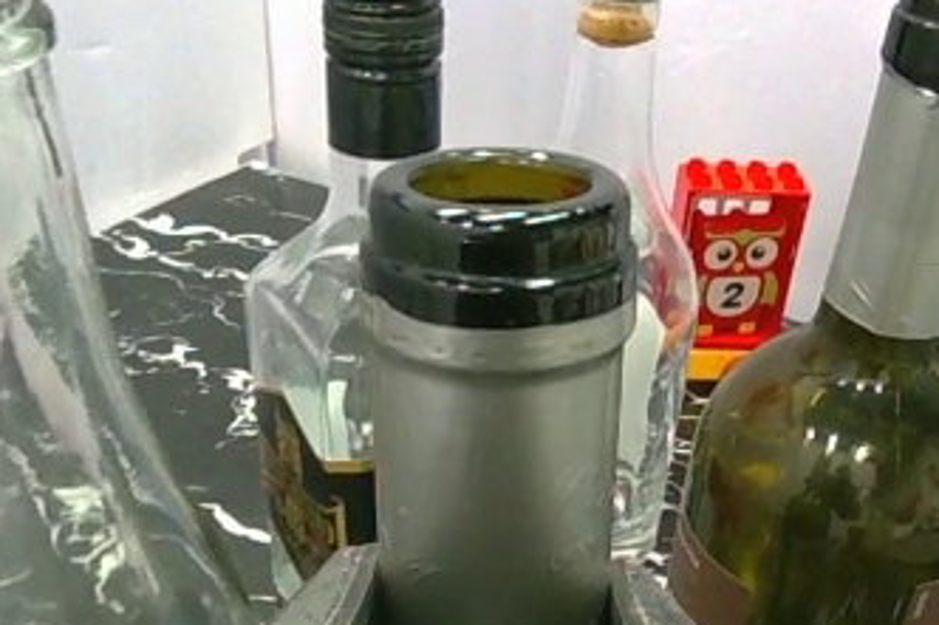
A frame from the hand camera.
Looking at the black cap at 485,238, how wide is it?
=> From the image, the width of the black cap at 485,238 is estimated at 0.026 meters.
